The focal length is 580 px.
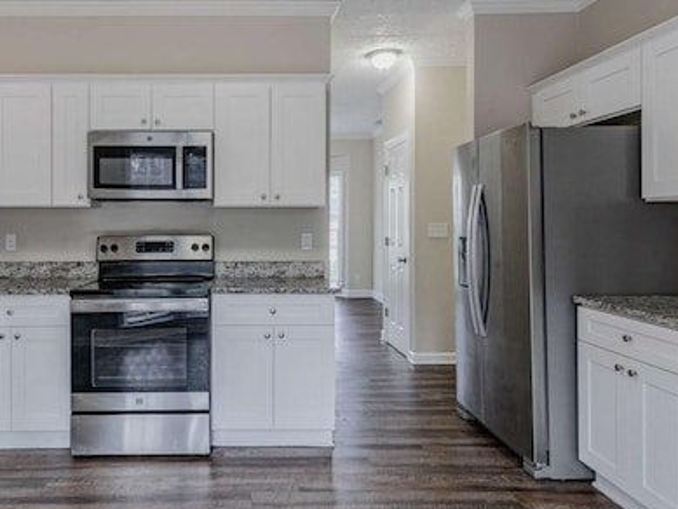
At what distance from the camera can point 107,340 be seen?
308 cm

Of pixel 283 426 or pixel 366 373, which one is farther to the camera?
pixel 366 373

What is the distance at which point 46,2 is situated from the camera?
139 inches

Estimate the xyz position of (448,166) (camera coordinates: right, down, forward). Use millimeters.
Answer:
(969, -804, 5369)

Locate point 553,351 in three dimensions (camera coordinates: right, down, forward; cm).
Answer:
(107, 49, 311)

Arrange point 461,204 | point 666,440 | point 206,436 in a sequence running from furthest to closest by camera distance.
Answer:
point 461,204 → point 206,436 → point 666,440

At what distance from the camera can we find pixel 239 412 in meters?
3.32

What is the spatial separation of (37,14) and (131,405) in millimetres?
2624

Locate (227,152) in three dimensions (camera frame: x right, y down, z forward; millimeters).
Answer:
(-697, -634, 3493)

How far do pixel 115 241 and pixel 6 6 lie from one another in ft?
5.66

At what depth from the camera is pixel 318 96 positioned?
3.55 m

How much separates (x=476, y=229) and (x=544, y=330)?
0.72m

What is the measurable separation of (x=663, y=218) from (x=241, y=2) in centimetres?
275

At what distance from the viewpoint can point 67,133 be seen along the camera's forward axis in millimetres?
3349

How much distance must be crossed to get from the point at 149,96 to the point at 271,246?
1.25 m

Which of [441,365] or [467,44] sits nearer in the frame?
[467,44]

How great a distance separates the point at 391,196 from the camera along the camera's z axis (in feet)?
21.0

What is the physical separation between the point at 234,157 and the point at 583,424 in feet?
7.79

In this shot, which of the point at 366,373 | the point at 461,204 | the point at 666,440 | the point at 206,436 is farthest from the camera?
the point at 366,373

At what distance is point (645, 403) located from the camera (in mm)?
2626

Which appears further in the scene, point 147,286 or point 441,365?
point 441,365

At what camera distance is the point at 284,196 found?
11.7ft

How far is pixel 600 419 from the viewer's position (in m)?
2.94
